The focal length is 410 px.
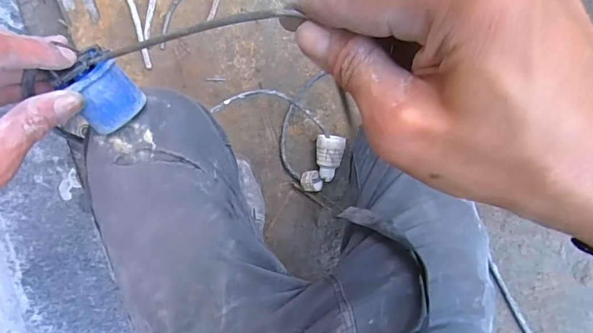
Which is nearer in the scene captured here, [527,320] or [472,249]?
[472,249]

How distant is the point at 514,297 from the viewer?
2.182 ft

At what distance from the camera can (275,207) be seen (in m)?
0.75

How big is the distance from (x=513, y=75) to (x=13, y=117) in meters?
0.27

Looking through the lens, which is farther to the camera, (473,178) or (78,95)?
(78,95)

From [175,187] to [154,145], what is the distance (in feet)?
0.12

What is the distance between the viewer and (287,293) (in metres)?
0.39

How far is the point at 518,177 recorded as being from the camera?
0.423 feet

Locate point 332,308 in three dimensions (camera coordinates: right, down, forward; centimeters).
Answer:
(3.5, 13.9, 39.6)

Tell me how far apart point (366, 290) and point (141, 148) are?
9.86 inches

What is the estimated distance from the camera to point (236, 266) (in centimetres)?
34.9

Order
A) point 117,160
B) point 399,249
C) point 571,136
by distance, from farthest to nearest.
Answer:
1. point 399,249
2. point 117,160
3. point 571,136

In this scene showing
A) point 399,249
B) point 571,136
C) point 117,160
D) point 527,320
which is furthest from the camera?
point 527,320

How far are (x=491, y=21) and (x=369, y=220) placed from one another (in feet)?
1.16

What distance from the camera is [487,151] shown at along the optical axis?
0.13 meters

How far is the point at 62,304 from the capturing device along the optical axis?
0.71 meters

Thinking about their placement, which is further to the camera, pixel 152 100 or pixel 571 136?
pixel 152 100

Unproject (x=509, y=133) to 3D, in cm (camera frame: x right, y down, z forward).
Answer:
(6.4, -1.0, 12.3)

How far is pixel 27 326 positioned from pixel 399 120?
78.1 cm

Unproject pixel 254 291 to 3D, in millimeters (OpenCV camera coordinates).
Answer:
(-38, 113, 367)

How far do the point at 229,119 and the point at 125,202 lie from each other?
18.53 inches

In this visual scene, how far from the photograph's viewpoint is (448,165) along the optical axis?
0.14m

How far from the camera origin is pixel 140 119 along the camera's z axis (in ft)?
1.00
